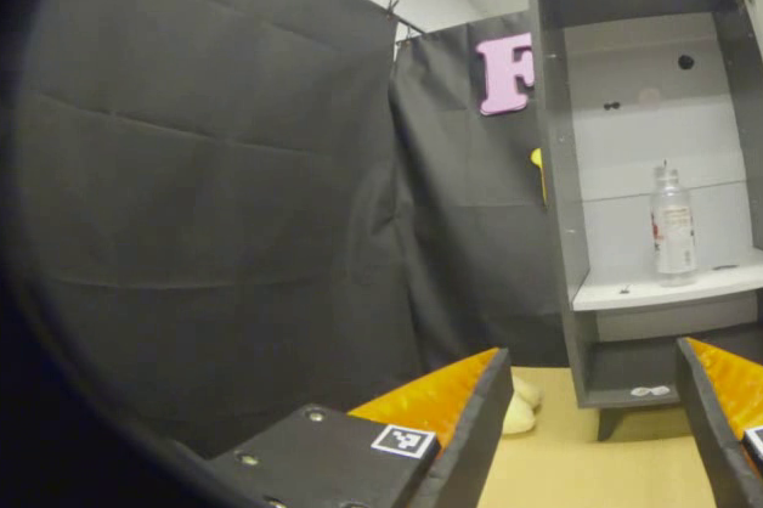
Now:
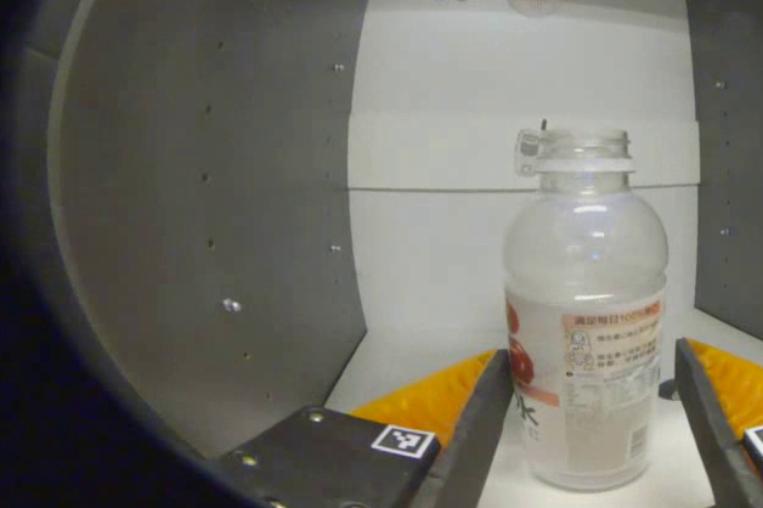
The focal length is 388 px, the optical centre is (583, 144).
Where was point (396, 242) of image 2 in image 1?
[607, 222]
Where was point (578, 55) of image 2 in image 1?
[678, 126]
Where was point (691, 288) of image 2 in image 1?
[752, 236]
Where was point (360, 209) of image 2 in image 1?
[588, 209]
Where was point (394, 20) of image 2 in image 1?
[587, 122]
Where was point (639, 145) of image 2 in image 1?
[714, 165]
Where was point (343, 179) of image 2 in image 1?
[580, 197]
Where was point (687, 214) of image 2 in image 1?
[743, 196]
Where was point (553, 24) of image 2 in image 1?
[663, 113]
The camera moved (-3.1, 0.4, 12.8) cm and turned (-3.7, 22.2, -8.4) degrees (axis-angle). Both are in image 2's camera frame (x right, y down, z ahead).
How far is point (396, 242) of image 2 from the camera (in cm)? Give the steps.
In image 1: (607, 222)
Lens distortion: too large to triangulate
Depth by eye ~ 9.4 cm
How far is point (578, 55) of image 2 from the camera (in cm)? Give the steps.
In image 1: (678, 126)
Lens distortion: too large to triangulate
Depth by eye ~ 11.4 cm
